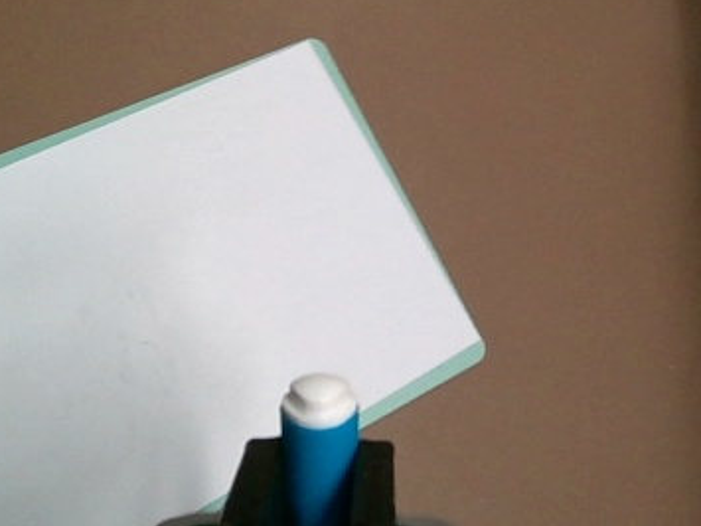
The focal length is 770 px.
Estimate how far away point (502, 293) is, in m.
0.462
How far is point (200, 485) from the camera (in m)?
0.392
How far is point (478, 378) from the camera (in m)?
0.445
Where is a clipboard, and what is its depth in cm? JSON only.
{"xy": [60, 329], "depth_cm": 39.6}
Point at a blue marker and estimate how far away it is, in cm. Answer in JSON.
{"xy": [318, 408], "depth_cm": 14.4}
